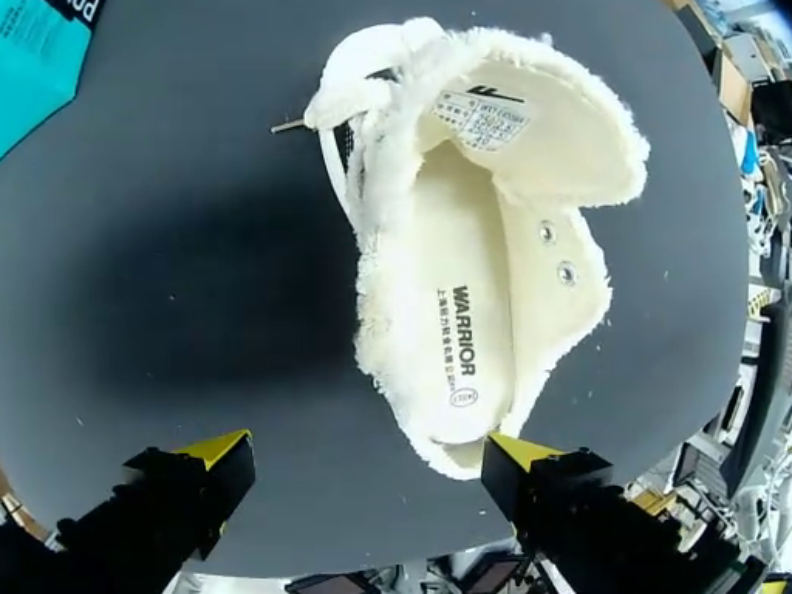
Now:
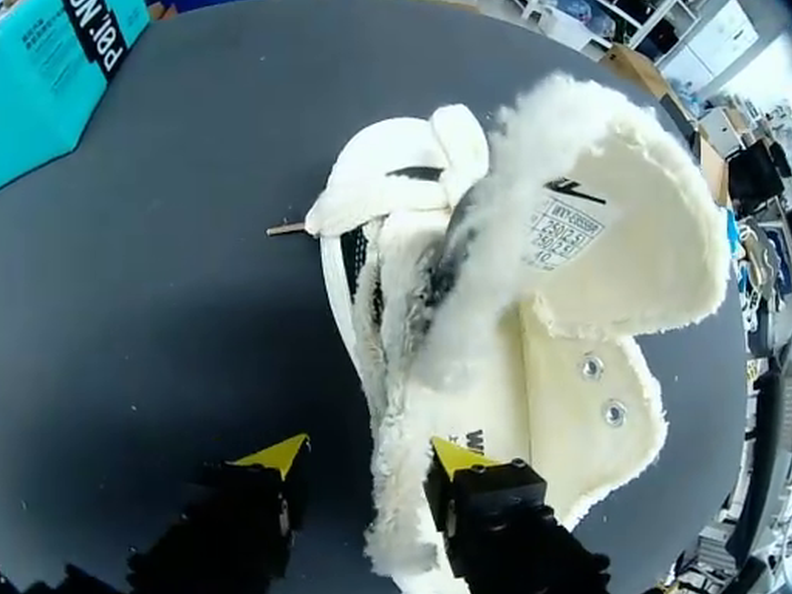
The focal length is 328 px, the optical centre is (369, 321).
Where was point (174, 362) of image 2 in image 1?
[201, 250]
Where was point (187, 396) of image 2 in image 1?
[215, 275]
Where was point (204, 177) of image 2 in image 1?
[208, 92]
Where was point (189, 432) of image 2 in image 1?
[219, 305]
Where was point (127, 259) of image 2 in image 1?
[148, 174]
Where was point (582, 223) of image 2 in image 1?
[509, 116]
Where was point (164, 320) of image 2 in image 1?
[189, 217]
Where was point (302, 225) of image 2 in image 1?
[301, 121]
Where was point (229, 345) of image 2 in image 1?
[247, 227]
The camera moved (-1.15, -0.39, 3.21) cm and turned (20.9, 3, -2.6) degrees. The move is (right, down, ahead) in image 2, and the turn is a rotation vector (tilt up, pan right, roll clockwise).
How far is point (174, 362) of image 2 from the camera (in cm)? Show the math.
In image 1: (201, 250)
Lens distortion: too large to triangulate
Estimated depth ≈ 14.6 cm
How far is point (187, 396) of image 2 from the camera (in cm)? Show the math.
In image 1: (215, 275)
Lens distortion: too large to triangulate
Estimated depth ≈ 14.5 cm
